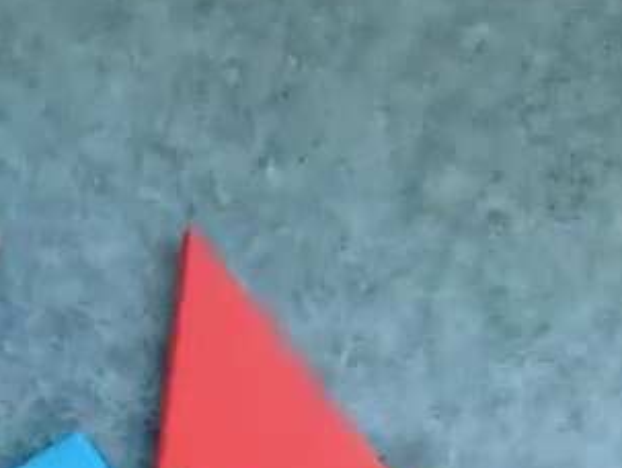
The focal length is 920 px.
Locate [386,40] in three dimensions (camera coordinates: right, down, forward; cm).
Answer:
(1.9, -4.9, 24.6)

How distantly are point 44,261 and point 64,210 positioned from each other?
13mm

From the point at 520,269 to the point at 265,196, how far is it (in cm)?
6.7

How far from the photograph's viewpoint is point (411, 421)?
0.22 metres

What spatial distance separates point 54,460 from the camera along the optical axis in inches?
7.32

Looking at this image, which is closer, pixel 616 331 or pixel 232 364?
pixel 232 364

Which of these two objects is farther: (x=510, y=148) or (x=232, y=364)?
(x=510, y=148)

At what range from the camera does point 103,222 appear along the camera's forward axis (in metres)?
0.21

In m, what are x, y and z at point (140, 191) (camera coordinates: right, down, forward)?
(-0.040, -0.010, 0.216)

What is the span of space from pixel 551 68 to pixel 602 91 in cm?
1.5

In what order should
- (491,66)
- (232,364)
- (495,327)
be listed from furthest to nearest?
(491,66), (495,327), (232,364)

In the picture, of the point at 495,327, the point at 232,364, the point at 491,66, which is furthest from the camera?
the point at 491,66

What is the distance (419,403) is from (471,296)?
0.03 m

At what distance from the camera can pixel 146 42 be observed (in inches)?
8.98

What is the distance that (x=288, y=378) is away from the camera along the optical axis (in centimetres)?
20.8

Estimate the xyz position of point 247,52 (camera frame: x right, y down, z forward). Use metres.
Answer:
(-0.016, -0.045, 0.235)

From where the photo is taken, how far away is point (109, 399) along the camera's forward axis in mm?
199

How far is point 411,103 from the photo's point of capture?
0.24 metres

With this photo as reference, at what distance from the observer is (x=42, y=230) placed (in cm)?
20.7

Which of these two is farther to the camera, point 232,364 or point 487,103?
point 487,103

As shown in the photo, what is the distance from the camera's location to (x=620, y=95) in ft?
0.85

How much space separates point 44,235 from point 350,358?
76mm

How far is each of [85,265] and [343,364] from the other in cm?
6.4
